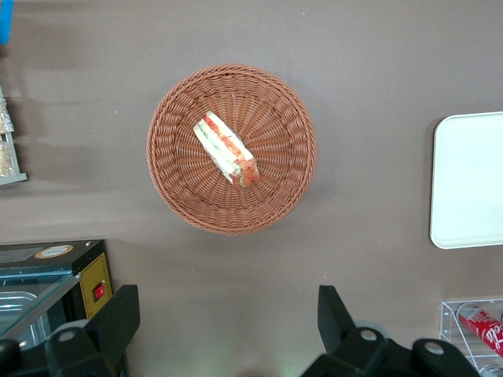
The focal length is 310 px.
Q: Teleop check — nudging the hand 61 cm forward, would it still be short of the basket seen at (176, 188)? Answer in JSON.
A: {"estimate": false}
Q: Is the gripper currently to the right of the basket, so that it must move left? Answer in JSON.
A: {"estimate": true}
